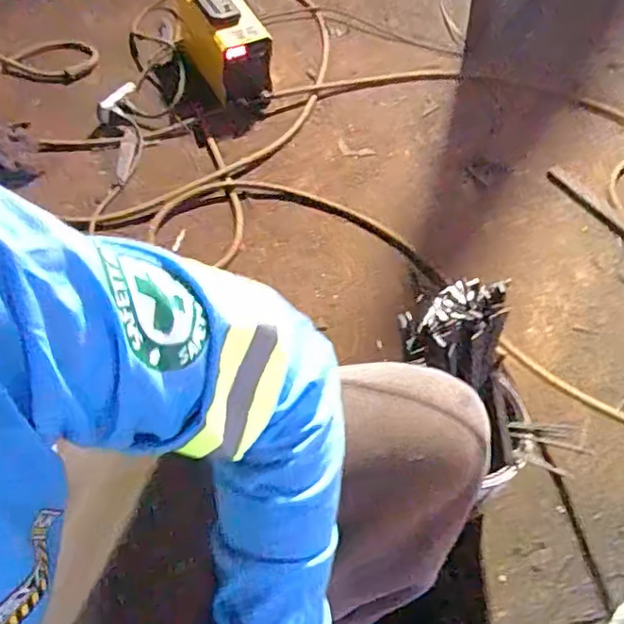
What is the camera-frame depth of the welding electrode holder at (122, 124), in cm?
120.2
